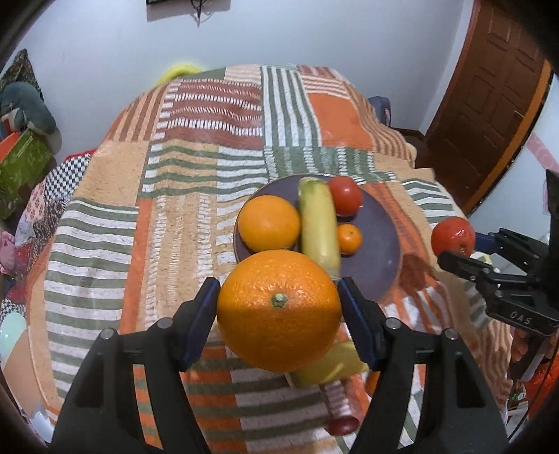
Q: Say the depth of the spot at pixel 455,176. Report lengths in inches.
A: 56.0
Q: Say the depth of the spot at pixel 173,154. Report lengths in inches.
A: 10.9
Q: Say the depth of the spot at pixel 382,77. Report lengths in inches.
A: 44.6
